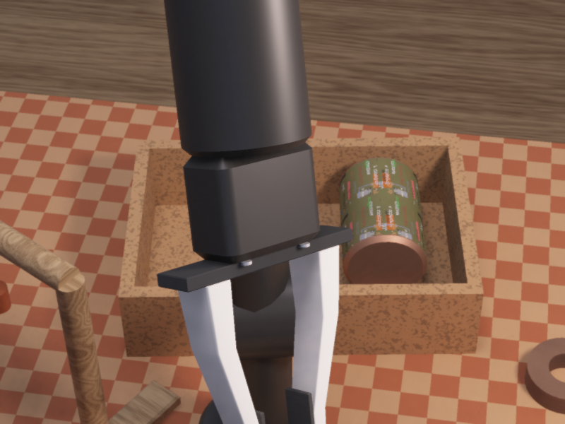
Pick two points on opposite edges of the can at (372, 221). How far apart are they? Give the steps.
True span: about 7.2 cm
Edges: (340, 223), (421, 219)
Span in the image = sqrt((421 - 340)^2 + (223 - 219)^2) = 81 px
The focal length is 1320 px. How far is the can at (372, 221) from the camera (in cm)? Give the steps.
Depth = focal length * true span / span in the image = 1320 * 7.2 / 81 = 117.3 cm
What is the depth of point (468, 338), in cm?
111.6
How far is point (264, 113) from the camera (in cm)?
53.4
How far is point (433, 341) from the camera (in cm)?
111.9
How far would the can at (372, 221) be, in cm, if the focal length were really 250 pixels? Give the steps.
Depth = focal length * true span / span in the image = 250 * 7.2 / 81 = 22.2 cm
